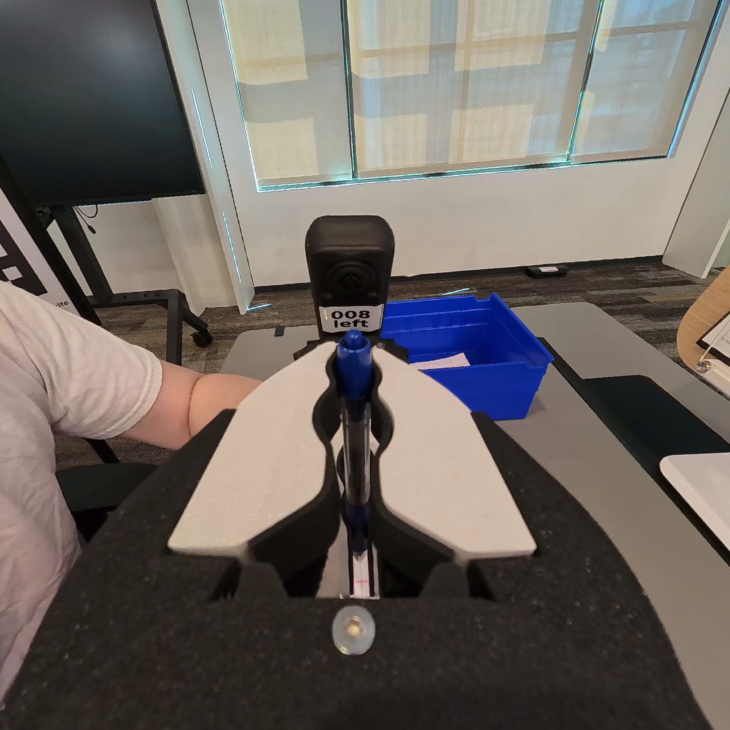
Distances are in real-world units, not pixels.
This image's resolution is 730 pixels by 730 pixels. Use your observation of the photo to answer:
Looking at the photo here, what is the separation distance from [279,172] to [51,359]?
267.5 cm

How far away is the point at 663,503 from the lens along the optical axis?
37.6 centimetres

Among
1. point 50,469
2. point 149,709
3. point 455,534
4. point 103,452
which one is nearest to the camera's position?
point 149,709

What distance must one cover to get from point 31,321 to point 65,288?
430mm

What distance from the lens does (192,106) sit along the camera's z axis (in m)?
2.08

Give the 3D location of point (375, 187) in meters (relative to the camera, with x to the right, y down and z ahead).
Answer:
(0.069, -1.273, 2.665)

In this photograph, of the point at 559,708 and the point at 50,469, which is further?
the point at 50,469

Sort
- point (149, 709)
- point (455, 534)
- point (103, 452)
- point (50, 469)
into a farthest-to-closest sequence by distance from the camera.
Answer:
point (103, 452), point (50, 469), point (455, 534), point (149, 709)

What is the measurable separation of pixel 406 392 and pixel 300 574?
296 millimetres

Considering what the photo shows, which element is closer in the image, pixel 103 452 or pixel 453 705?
pixel 453 705

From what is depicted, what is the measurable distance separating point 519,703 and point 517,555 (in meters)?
0.02

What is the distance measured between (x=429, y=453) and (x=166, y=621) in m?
0.06

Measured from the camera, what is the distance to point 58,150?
4.398 feet

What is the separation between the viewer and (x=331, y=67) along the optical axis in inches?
92.68

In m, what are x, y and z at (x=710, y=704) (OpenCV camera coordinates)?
(0.237, 0.233, 0.244)

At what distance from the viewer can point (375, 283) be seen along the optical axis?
7.95 inches

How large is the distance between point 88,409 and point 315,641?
16.95 inches

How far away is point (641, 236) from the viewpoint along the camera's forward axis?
2.95m

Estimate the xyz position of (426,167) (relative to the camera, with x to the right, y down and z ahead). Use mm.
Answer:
(440, -1410, 2677)

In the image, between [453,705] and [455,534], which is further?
[455,534]

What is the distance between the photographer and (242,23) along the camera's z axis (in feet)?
7.27

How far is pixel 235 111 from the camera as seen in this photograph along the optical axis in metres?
2.39

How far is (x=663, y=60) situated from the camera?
2452mm
